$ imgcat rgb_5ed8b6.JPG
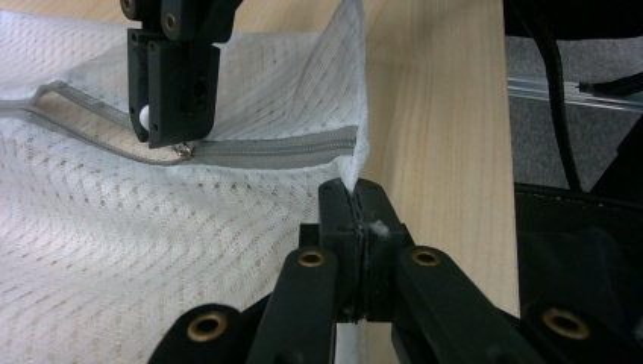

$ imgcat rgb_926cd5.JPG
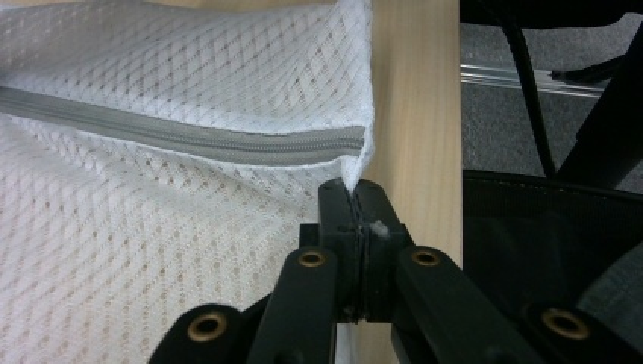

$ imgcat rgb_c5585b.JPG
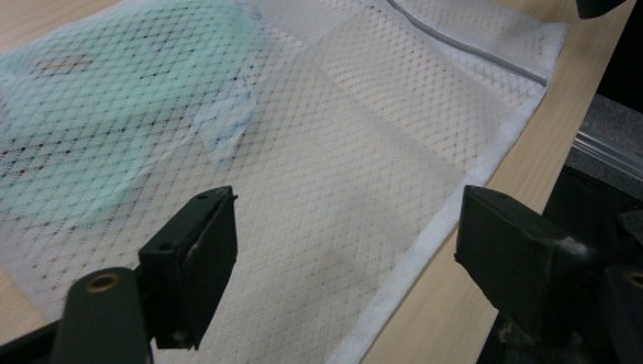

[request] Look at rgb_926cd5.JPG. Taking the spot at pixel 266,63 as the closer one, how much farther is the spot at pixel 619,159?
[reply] 11.9 cm
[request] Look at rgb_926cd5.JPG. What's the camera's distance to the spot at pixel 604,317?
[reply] 14.8 cm
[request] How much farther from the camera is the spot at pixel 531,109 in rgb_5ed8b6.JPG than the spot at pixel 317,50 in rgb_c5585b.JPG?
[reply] 96.2 cm
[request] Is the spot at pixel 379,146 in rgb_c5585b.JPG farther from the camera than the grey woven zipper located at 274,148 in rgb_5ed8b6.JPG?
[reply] yes
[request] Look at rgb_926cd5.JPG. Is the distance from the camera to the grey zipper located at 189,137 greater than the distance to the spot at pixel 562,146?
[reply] no
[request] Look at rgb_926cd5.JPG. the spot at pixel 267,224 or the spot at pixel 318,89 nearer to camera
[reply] the spot at pixel 267,224
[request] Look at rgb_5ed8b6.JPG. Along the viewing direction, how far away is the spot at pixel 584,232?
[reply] 21.4 cm
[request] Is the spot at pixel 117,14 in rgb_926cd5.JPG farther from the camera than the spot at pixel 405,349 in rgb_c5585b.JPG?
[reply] yes
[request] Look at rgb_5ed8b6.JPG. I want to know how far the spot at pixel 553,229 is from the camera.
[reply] 26.4 cm
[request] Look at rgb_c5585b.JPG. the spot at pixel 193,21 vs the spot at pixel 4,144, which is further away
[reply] the spot at pixel 193,21
